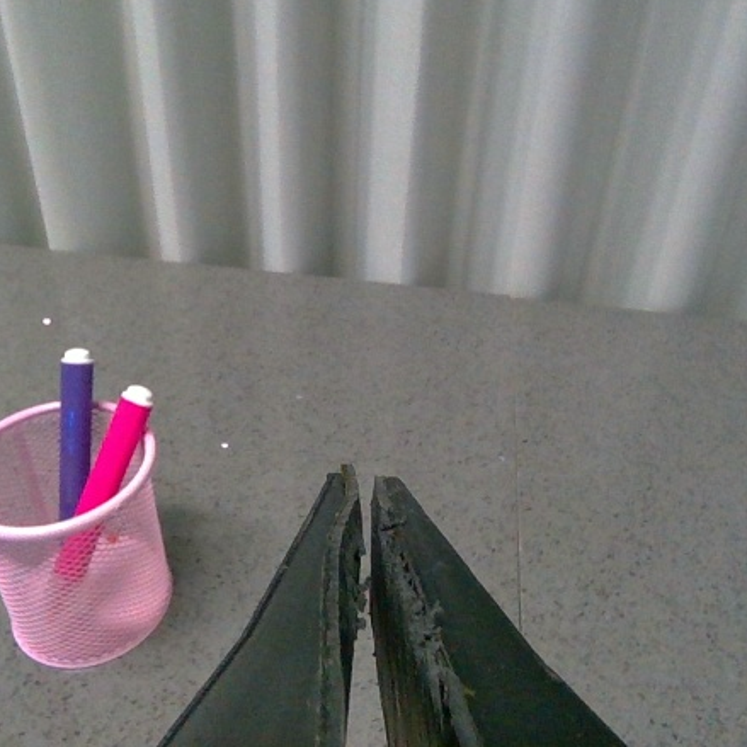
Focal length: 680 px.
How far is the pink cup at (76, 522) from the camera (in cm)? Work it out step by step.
True size ~ 12.5 cm
Edge pixels: (22, 410), (136, 644)
Size in the image = sqrt((136 - 22)**2 + (644 - 410)**2) = 260 px
Distance = focal length * true size / size in the image = 680 * 12.5 / 260 = 32.7 cm
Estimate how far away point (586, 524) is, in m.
0.39
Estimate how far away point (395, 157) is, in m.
0.61
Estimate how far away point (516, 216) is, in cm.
62.1
